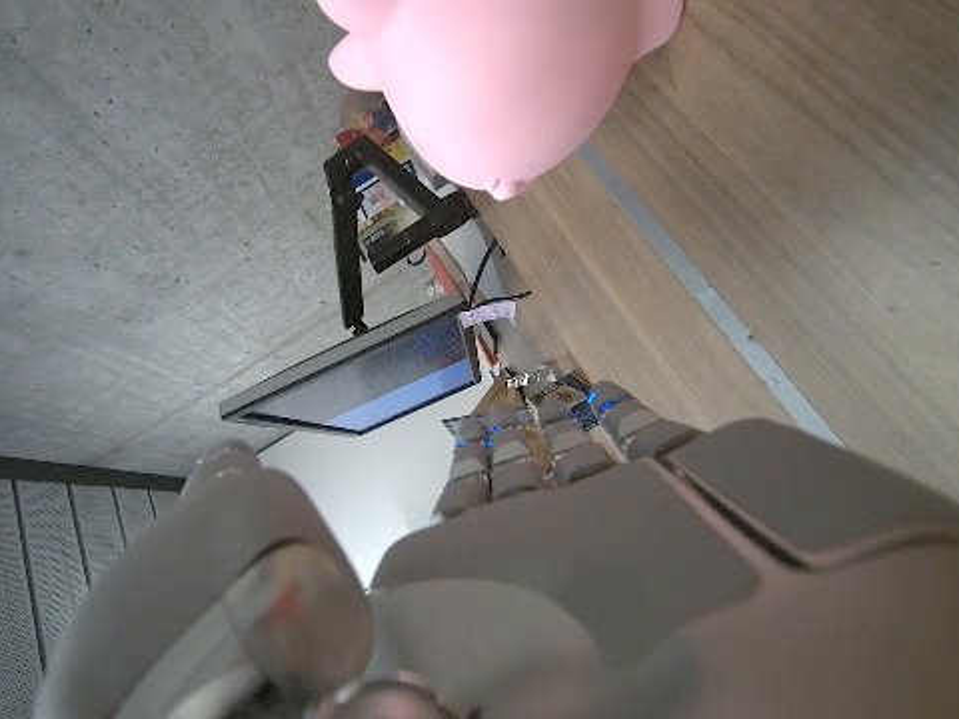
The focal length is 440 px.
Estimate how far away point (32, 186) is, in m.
0.89
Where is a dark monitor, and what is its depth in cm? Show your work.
Location: (344, 376)
Edge pixels: (271, 424), (471, 334)
Size in the image = √((471 - 271)² + (424 - 334)²) = 219 px
Actual size ≈ 35.6 cm
Depth = focal length · actual size / size in the image = 440 · 35.6 / 219 = 71.5 cm
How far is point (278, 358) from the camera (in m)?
1.84
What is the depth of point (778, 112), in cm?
16.6
